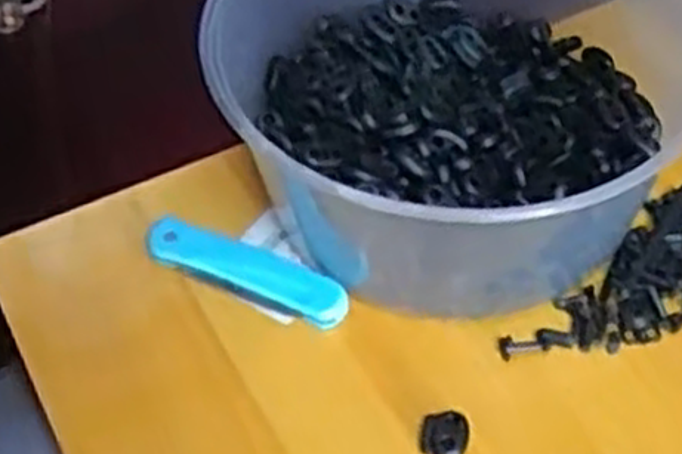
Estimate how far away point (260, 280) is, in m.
0.49
